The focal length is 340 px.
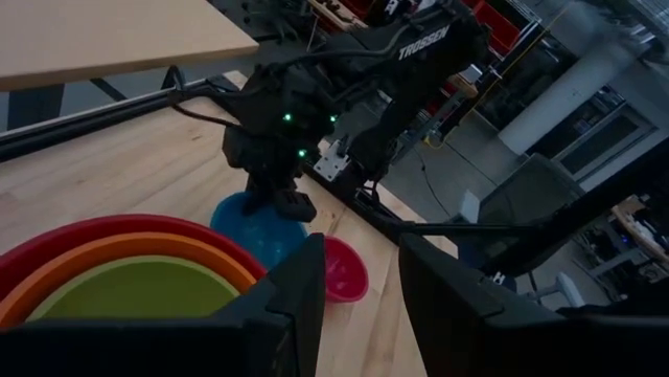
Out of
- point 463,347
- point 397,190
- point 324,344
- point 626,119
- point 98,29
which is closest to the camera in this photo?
point 463,347

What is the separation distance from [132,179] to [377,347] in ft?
1.422

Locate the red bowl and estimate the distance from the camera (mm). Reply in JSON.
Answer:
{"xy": [127, 226], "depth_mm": 316}

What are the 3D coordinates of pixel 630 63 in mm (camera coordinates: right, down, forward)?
(3916, -1708, 4464)

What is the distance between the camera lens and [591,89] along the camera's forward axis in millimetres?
4621

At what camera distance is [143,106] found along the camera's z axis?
0.560m

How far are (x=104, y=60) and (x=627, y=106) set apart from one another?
20.269ft

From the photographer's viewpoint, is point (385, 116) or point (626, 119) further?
point (626, 119)

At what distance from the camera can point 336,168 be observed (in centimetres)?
76.6

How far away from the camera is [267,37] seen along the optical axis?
3.281 metres

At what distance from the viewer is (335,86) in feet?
1.244

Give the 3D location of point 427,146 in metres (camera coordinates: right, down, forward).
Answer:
(1.026, -0.519, 3.855)

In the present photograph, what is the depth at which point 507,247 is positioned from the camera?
68.0cm

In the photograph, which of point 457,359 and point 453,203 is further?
point 453,203

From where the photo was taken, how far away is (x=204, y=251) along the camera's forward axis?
350 millimetres

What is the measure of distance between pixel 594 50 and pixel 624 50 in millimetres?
321

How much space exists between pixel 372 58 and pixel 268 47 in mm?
3153

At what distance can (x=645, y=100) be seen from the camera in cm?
462.8
